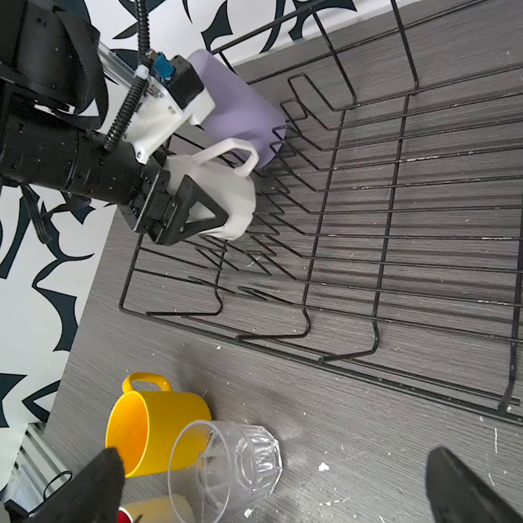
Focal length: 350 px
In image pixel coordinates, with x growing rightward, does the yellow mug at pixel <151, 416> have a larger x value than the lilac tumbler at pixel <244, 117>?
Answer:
no
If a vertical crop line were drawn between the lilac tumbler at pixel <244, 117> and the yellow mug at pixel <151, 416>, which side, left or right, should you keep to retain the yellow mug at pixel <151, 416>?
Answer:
left
